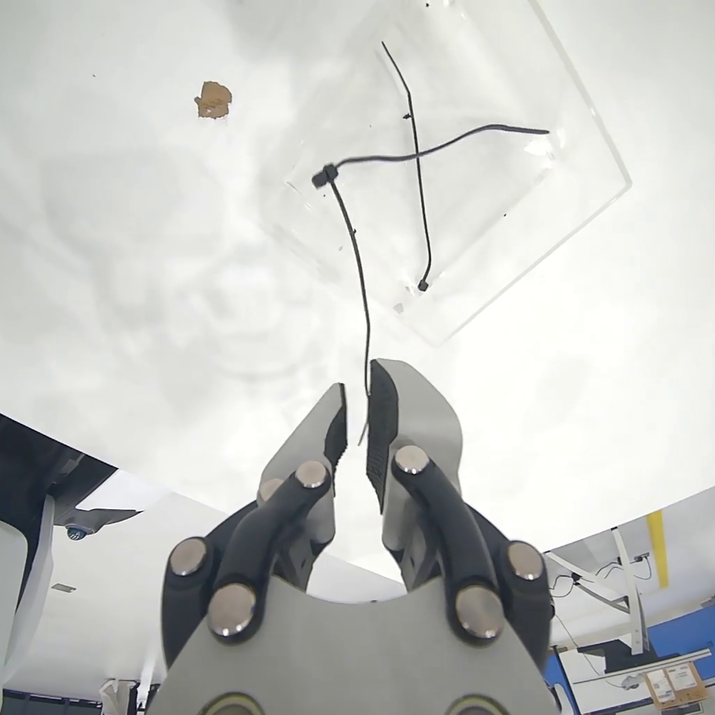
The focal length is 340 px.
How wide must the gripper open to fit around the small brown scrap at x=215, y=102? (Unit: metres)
0.013 m

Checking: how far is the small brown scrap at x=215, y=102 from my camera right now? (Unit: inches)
4.8 in

